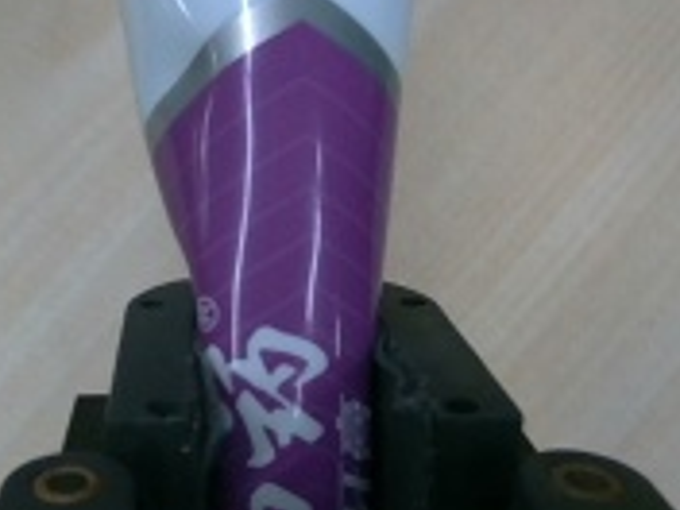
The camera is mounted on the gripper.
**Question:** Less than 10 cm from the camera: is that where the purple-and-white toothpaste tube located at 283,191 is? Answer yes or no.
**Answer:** yes

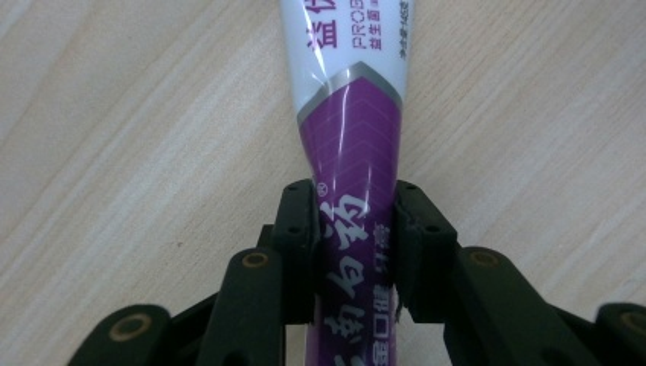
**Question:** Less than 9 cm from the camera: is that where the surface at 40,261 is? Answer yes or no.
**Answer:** no

